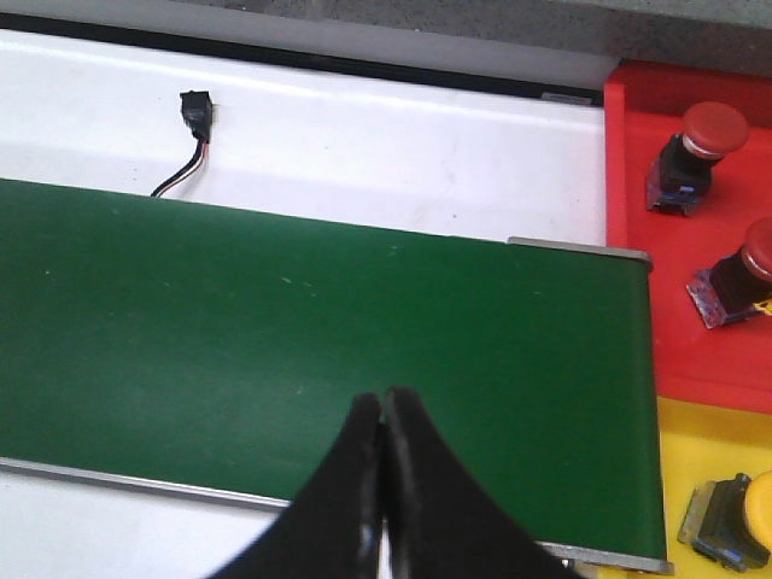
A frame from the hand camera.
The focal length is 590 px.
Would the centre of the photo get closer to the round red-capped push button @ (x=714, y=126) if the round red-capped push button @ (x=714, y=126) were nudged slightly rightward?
no

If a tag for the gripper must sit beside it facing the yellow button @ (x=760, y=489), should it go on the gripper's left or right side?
right

